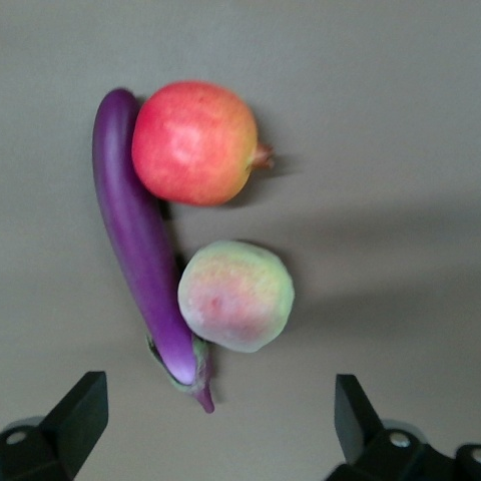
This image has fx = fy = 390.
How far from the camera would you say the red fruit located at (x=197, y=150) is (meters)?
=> 0.216
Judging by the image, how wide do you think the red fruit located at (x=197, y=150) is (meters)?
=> 0.077
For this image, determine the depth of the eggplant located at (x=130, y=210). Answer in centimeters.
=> 26.5
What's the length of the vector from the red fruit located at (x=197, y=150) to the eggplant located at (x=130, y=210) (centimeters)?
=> 7.7
